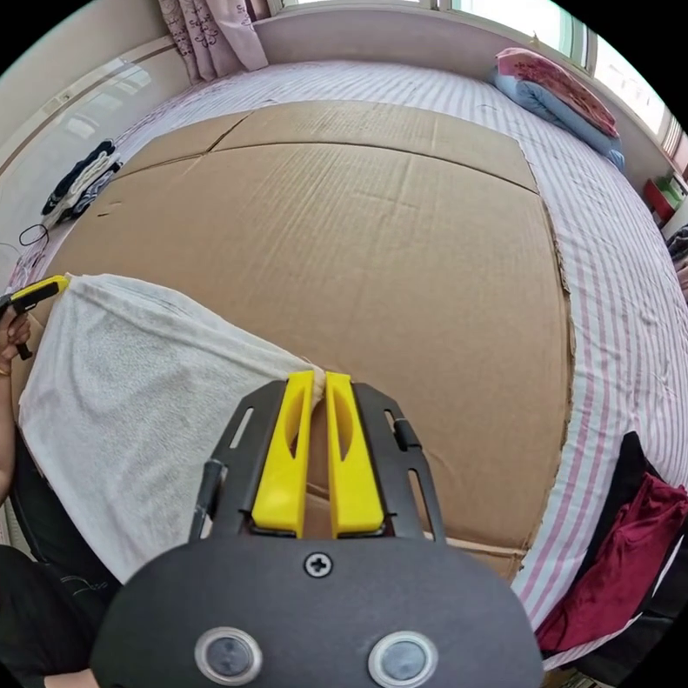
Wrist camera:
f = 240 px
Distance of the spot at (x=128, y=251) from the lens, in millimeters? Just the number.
311

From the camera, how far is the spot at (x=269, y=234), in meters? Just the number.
0.285

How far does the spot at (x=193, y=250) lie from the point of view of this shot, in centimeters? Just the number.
28.7

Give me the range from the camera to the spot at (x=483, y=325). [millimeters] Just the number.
226

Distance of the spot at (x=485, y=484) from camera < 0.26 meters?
Yep

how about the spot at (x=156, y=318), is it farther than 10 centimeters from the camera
Yep

